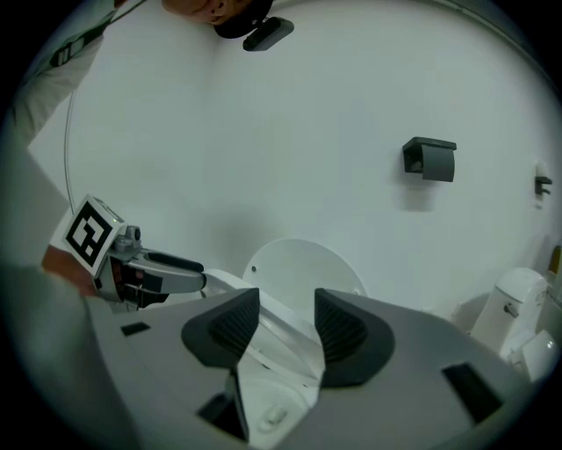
Question: What depth would a depth sensor at the camera report for the spot at pixel (192, 189) (inches)?
Answer: 26.2 inches

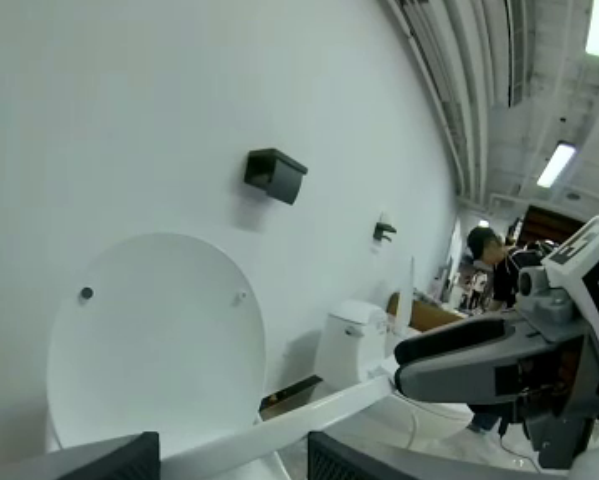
Question: What depth would a depth sensor at the camera report for the spot at pixel (348, 186) (inches)?
Answer: 51.6 inches

